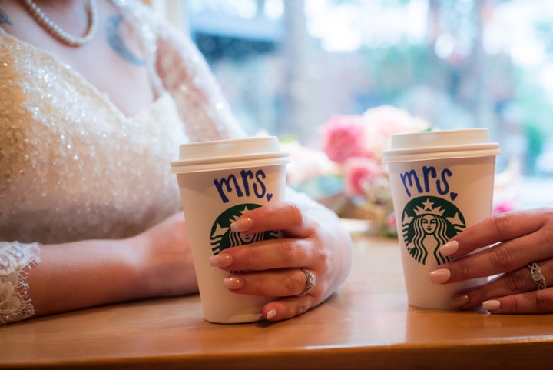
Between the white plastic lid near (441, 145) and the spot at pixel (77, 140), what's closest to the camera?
The white plastic lid near (441, 145)
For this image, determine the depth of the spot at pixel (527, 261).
About 61.6 cm
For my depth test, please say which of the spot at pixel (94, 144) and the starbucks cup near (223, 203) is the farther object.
The spot at pixel (94, 144)
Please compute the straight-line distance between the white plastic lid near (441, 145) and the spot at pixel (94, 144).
About 37.3 cm
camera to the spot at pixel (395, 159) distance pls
About 64.4 cm
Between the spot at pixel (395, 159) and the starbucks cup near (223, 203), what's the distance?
About 14.0 cm
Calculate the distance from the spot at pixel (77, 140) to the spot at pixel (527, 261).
About 44.9 cm
